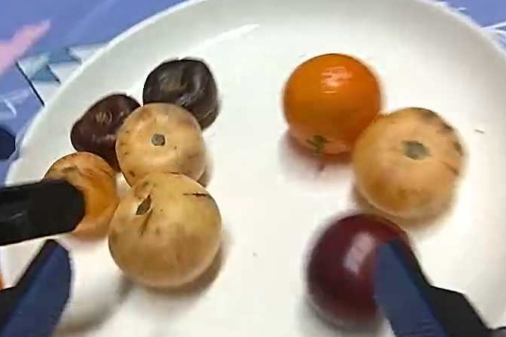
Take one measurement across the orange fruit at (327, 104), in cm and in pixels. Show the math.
Physical span ≈ 4.9 cm
Edge pixels: (298, 149), (358, 59)
Span in pixels = √((358 − 298)² + (149 − 59)²) = 108 px
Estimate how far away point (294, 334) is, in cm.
16.4
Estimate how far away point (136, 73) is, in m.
0.284
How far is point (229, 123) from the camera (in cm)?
25.1
